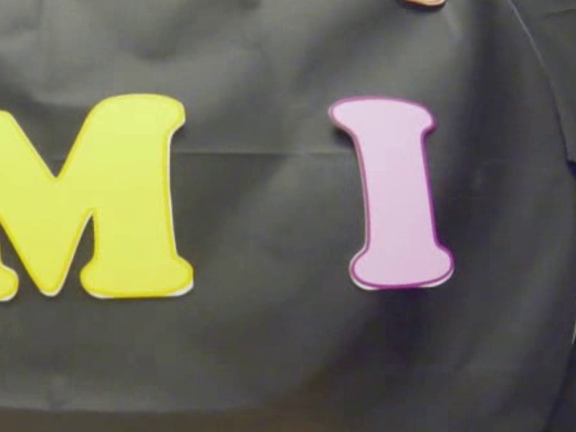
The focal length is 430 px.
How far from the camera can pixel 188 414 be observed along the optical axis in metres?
0.509

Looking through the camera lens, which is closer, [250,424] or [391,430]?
[250,424]

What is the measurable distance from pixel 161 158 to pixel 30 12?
34.7 centimetres

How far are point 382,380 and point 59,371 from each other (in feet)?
1.592

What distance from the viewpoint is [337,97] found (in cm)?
59.6

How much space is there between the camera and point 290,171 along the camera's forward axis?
0.563m

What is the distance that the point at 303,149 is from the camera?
0.572 meters

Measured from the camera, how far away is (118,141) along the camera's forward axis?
1.637 feet

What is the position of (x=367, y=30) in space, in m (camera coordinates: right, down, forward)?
(0.165, -0.346, 0.627)

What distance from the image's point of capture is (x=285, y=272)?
54.9 cm

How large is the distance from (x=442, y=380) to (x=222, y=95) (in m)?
0.600

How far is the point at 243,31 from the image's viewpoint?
58.1 cm

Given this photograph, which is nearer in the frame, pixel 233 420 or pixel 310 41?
pixel 233 420

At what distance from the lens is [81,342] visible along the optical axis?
473 mm

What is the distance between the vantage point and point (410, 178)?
597 millimetres

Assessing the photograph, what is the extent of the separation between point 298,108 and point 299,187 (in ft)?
0.419

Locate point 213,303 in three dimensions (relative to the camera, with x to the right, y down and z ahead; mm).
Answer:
(-94, 127, 524)

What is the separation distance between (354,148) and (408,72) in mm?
198

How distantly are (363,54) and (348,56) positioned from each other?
0.098 ft

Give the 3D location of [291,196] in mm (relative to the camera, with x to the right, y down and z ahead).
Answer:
(6, -29, 559)

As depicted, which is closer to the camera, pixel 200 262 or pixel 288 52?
pixel 200 262
